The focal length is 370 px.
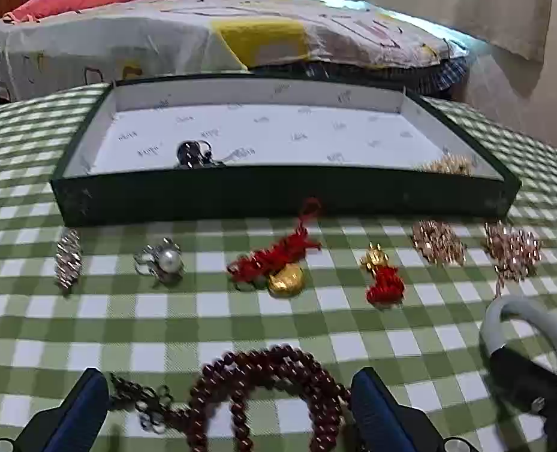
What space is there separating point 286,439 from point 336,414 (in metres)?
0.021

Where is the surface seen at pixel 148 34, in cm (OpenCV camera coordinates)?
(-22.4, -36.5, 58.9)

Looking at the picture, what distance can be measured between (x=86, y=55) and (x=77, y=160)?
2.338ft

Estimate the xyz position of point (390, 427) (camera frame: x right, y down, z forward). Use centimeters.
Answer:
(3.1, 5.1, 8.3)

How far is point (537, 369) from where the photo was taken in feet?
0.393

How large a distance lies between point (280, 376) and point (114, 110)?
322 mm

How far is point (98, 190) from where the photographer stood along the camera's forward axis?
0.612 feet

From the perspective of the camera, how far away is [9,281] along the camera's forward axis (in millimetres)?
159

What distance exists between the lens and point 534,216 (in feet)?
0.936

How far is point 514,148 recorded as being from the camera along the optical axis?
43.3cm

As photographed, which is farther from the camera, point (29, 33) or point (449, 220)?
point (29, 33)

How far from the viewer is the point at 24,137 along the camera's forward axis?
30.9cm

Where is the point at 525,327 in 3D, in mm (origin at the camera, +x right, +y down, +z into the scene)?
(148, 52, 176)

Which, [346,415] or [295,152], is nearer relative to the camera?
[346,415]

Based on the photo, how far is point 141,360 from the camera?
13.7 cm

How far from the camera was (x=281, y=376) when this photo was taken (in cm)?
13.6

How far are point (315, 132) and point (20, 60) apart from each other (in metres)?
1.347

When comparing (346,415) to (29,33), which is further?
(29,33)

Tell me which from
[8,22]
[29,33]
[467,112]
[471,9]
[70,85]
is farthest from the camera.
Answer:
[8,22]

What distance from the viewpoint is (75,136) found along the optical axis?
0.745ft

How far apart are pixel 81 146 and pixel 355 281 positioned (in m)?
0.205

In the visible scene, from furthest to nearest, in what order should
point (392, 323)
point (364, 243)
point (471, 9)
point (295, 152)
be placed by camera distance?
point (471, 9) → point (295, 152) → point (364, 243) → point (392, 323)

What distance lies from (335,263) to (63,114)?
34.7 cm
